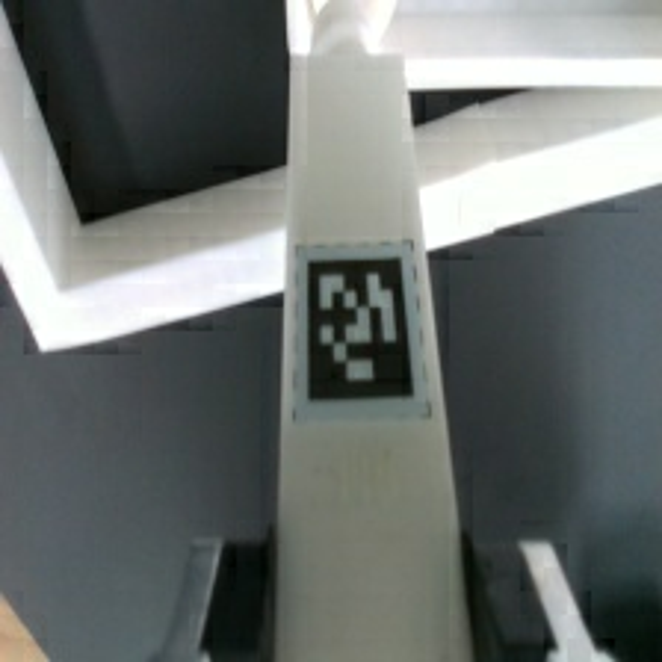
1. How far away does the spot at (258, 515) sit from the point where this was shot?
It's roughly 13.5in from the lens.
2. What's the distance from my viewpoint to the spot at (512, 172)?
That's 8.2in.
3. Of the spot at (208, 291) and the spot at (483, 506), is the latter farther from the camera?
Yes.
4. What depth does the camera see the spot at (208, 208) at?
9.1in from the camera.
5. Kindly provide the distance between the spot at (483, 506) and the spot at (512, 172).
Around 7.3in, point to point.
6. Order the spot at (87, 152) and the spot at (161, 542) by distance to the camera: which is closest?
Going with the spot at (87, 152).
